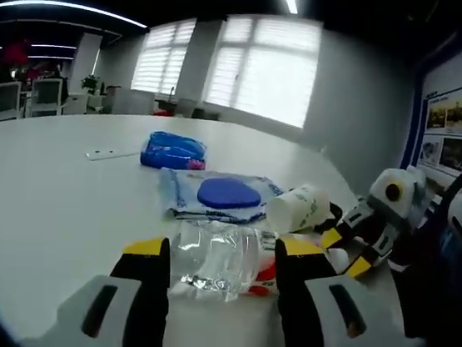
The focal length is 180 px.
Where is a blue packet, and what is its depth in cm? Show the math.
Location: (172, 151)
Endpoints: (142, 149), (205, 151)
Span in the image = √((205 - 142)² + (151 - 149)²) = 63 px
Real span ≈ 13.0 cm
Depth = focal length × real span / span in the image = 180 × 13.0 / 63 = 37.1 cm
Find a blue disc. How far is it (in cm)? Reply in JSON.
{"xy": [226, 194], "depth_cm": 27.2}
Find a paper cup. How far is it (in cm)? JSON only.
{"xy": [297, 205], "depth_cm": 21.3}
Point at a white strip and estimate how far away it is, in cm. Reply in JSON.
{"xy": [106, 153], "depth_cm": 32.6}
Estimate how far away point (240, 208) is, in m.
0.26
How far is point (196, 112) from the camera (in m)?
2.28
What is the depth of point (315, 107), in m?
2.04
